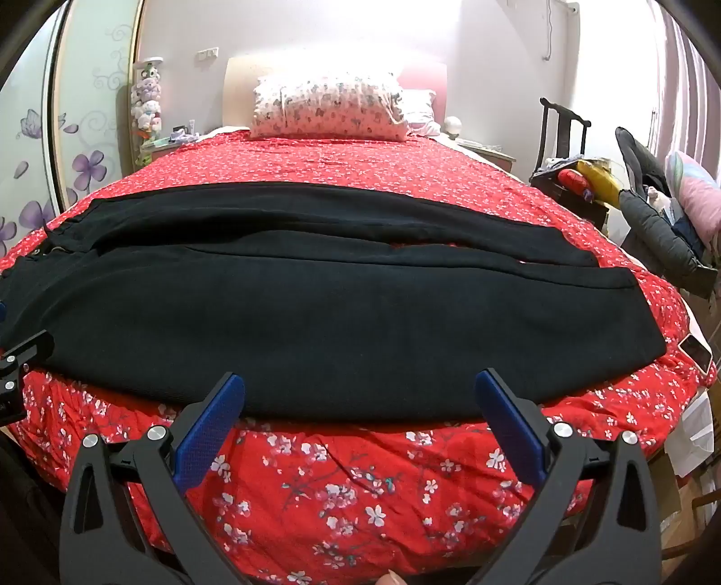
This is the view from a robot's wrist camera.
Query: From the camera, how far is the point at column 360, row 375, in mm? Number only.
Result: 153
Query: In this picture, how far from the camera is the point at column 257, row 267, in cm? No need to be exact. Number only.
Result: 21
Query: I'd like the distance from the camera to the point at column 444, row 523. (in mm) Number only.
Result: 91
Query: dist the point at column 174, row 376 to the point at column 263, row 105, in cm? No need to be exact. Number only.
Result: 131
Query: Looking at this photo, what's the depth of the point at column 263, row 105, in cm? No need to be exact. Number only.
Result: 101
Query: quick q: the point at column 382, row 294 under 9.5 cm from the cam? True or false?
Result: false
